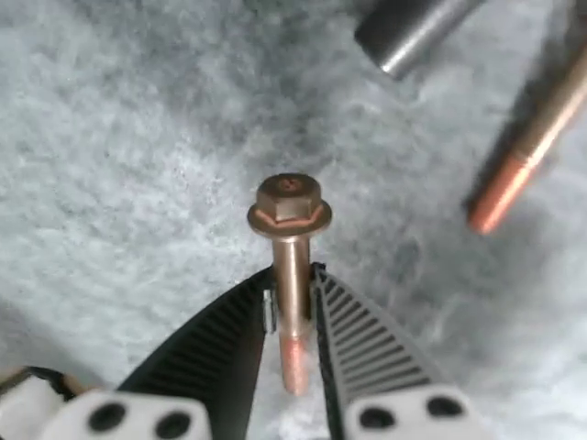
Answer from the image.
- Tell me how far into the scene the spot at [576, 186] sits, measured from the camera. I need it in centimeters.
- around 12.6 centimeters
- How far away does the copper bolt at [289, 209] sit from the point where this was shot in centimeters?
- around 10.0 centimeters
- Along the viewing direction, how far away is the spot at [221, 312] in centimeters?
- around 10.6 centimeters
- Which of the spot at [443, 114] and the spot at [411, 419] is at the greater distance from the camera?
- the spot at [443, 114]
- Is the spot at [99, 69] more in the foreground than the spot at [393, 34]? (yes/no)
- no
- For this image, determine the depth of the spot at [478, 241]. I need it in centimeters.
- around 14.3 centimeters
